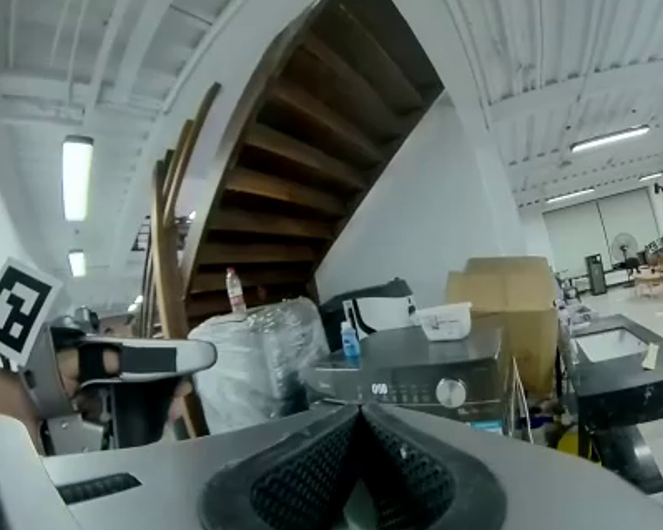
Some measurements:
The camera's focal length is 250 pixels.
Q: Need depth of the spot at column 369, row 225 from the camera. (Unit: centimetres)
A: 219
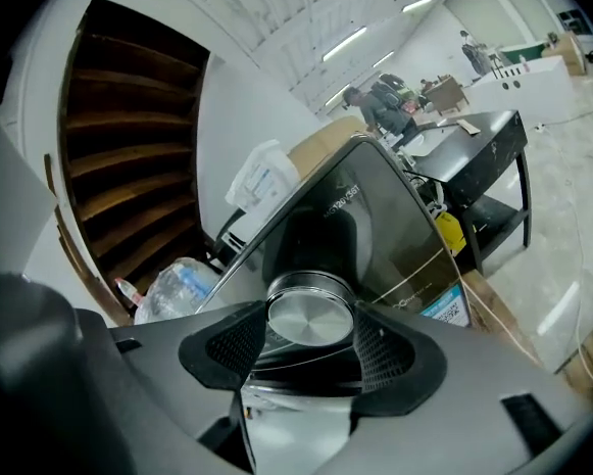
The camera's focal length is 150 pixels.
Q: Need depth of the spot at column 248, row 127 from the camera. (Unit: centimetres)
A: 128
